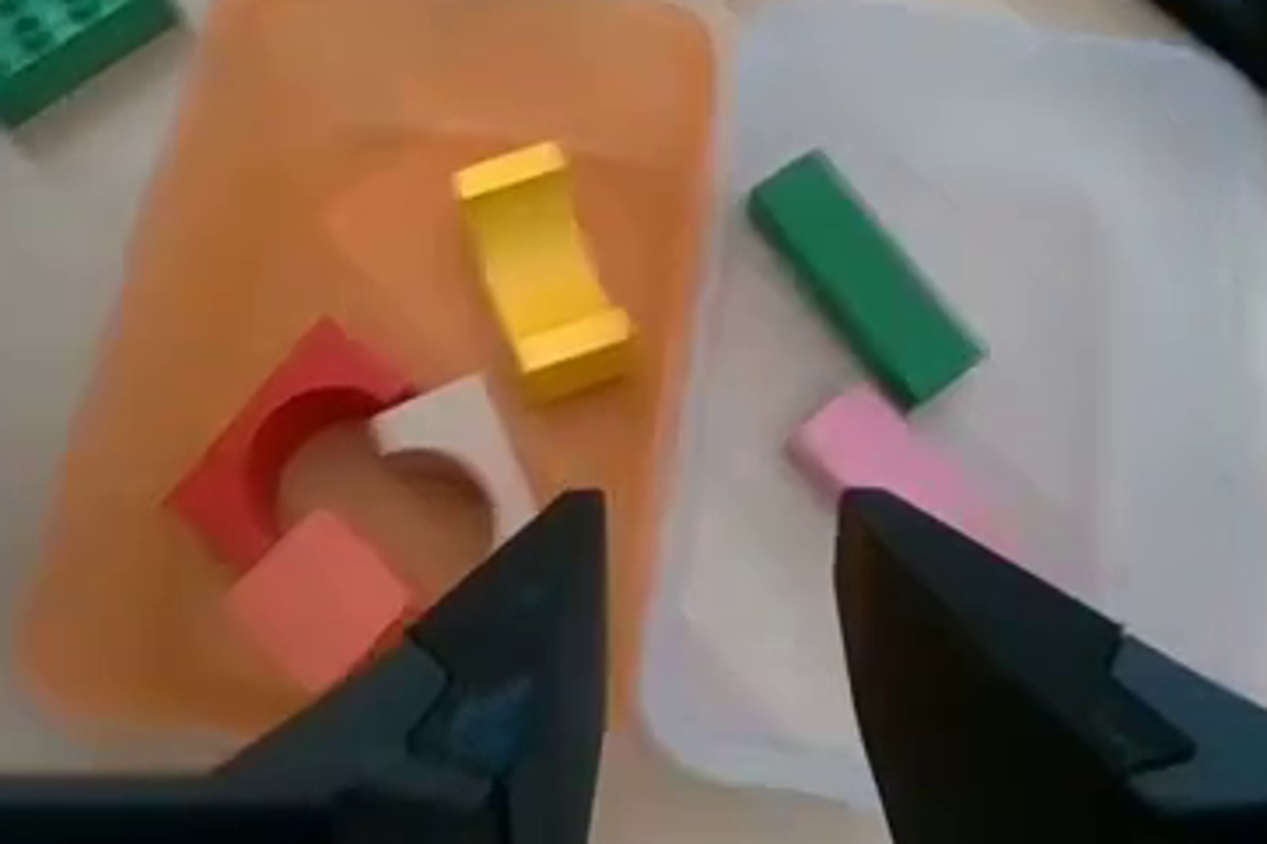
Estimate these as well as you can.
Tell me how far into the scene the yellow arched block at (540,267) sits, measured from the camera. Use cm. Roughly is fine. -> The camera is 31 centimeters from the yellow arched block at (540,267).
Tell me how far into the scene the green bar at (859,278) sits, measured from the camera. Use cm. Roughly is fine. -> The camera is 32 centimeters from the green bar at (859,278).
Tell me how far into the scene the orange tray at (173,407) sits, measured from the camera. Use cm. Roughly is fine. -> The camera is 29 centimeters from the orange tray at (173,407).
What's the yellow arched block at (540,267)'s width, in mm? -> It measures about 31 millimeters.
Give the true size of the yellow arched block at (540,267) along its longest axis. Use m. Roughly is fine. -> My estimate is 0.07 meters.
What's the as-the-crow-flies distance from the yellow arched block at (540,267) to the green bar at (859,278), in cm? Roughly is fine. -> I get 9 centimeters.
